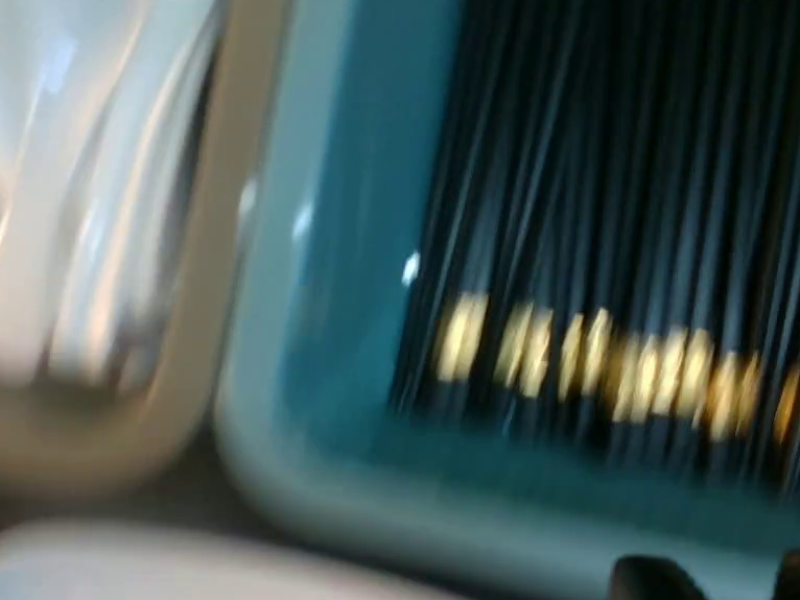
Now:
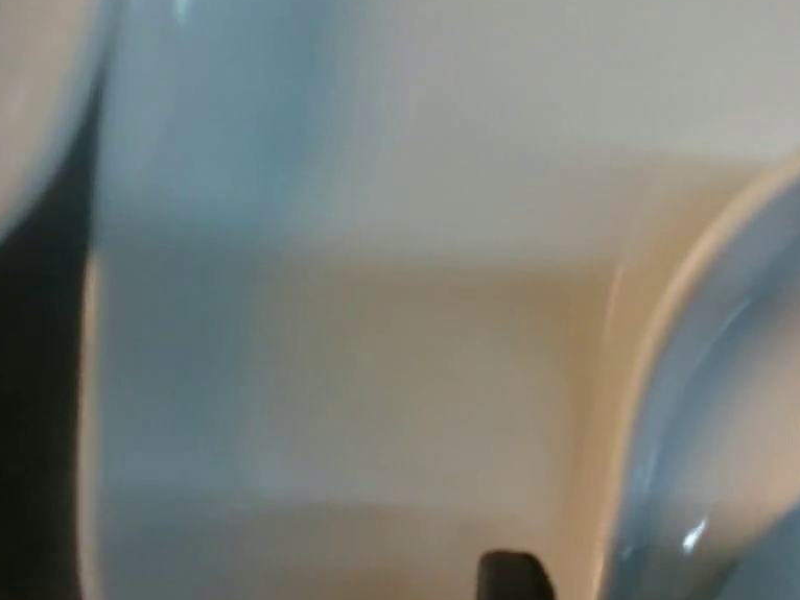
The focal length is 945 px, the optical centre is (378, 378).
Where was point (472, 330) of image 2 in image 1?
out of view
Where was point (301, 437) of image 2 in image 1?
out of view
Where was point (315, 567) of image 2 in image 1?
out of view
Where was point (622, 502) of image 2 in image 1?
out of view
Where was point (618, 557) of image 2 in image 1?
out of view
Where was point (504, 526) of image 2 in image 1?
out of view
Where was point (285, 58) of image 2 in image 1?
out of view
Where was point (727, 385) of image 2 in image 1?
out of view
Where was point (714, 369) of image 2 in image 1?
out of view
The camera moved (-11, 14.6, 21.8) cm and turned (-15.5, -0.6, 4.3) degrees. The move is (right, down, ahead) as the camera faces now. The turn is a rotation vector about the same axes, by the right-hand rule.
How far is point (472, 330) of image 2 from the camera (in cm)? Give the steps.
In image 1: out of view, so can't triangulate
Depth ≈ 14.0 cm
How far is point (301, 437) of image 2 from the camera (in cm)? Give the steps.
In image 1: out of view, so can't triangulate
Depth ≈ 14.4 cm
